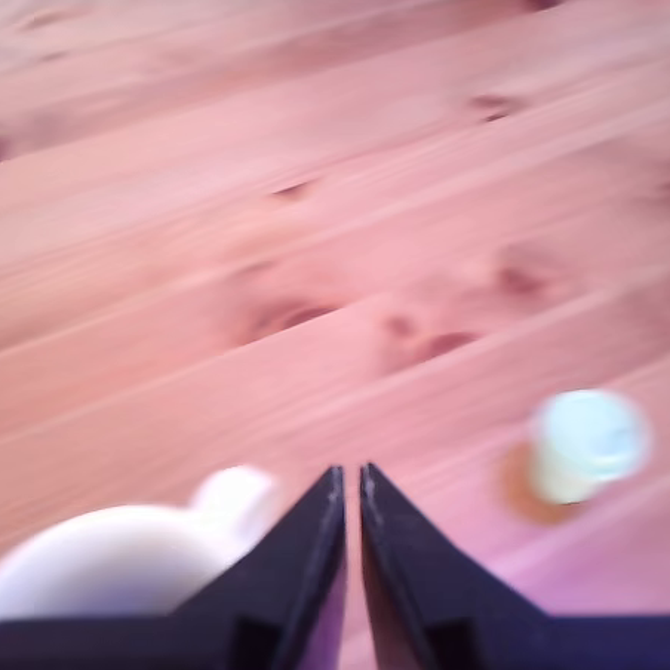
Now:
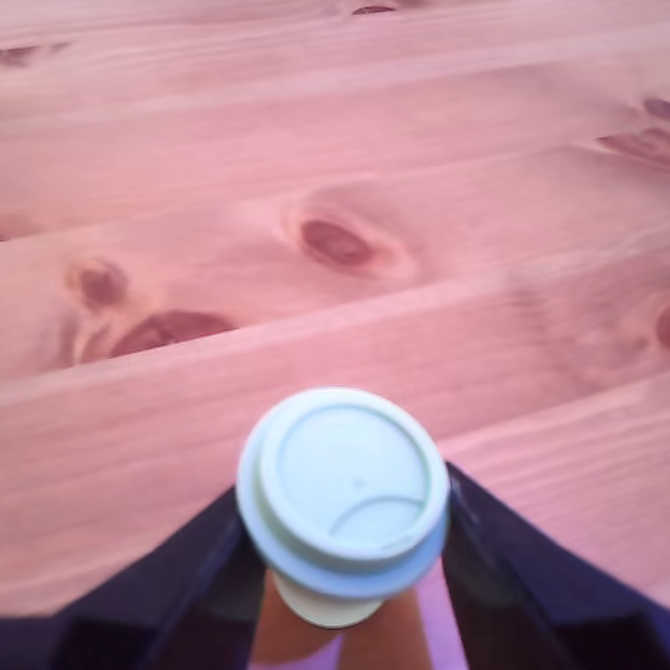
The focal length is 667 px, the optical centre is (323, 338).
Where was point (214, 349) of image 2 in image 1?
[472, 350]
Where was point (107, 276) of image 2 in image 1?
[401, 319]
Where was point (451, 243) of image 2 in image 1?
[584, 271]
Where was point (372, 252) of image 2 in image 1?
[541, 283]
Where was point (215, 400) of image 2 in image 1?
[483, 377]
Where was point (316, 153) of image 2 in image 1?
[488, 226]
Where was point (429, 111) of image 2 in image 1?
[547, 186]
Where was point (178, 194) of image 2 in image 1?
[419, 265]
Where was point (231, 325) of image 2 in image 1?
[477, 337]
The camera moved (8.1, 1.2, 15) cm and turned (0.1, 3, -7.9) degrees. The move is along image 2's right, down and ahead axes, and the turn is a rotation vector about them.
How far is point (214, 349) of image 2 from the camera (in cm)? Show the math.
Match in image 1: (472, 350)
Lens distortion: small
Corrected for the turn = (472, 350) rotated by (-0.1, -3, 7.9) degrees = (433, 369)
Shift in x = 433 − 214 = 219 px
Pixels from centre = 433 − 323 = 110 px
Depth = (focal length × move right − pixels from centre × move ahead) / shift = (667 × 8.1 − 110 × 15) / 219 = (5402.7 − 1650) / 219 = 3752.7 / 219 = 17.1 cm
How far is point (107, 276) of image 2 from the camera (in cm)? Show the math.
Match in image 1: (401, 319)
Lens distortion: small
Corrected for the turn = (401, 319) rotated by (-0.1, -3, 7.9) degrees = (368, 329)
Shift in x = 368 − 107 = 261 px
Pixels from centre = 368 − 323 = 45 px
Depth = (focal length × move right − pixels from centre × move ahead) / shift = (667 × 8.1 − 45 × 15) / 261 = (5402.7 − 675) / 261 = 4727.7 / 261 = 18.1 cm
